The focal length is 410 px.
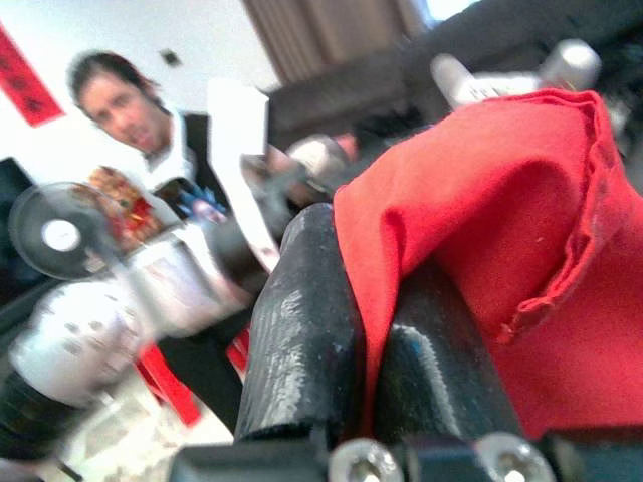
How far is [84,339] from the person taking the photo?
0.241 metres

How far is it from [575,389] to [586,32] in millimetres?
1071

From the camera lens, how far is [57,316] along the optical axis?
0.243 metres

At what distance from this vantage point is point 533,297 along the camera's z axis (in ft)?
0.216

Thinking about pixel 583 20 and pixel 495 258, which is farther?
pixel 583 20

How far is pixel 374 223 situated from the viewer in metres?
0.063

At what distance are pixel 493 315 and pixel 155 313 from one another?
0.754 feet

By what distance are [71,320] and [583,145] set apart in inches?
10.56

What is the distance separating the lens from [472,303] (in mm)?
69

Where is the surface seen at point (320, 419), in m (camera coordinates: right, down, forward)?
(0.000, 0.027, 0.059)

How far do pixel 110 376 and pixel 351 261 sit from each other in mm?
251

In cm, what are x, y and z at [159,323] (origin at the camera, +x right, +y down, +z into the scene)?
(-10.0, 5.6, 25.5)

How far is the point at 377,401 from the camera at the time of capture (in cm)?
5.9

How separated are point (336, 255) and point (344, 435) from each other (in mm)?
28

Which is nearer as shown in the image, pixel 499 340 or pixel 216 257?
pixel 499 340

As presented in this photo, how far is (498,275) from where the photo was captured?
0.216ft

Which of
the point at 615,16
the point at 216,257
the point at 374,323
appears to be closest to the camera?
the point at 374,323

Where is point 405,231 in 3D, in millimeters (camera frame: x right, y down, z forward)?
(13, -1, 60)

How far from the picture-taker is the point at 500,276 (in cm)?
6.6

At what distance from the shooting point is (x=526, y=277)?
6.5 cm

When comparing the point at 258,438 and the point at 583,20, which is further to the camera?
the point at 583,20

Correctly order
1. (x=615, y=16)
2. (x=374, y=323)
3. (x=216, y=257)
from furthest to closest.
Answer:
(x=615, y=16), (x=216, y=257), (x=374, y=323)
